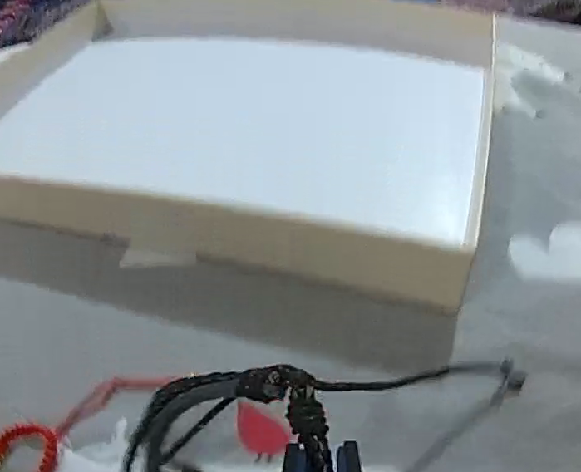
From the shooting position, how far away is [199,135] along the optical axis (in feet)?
0.91

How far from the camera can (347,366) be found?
0.561 feet

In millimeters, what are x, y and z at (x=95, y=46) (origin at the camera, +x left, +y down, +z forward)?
(167, -168, 401)

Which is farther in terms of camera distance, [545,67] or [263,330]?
[545,67]

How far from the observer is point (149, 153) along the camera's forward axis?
271 mm

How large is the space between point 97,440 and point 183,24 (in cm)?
33.1

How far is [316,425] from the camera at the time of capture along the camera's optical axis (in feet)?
0.40

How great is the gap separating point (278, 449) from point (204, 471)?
0.082 feet

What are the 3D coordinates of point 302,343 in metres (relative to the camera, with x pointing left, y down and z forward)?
(-0.004, 0.038, 0.179)

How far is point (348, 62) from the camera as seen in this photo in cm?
32.9

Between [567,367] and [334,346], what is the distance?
0.284 feet

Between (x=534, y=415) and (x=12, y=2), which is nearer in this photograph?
(x=534, y=415)

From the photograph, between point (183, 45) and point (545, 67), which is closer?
point (545, 67)

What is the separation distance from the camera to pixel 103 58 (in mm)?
378

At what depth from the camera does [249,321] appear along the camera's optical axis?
0.19 m

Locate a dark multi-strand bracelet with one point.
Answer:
(233, 410)

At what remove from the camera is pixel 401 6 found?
331 millimetres
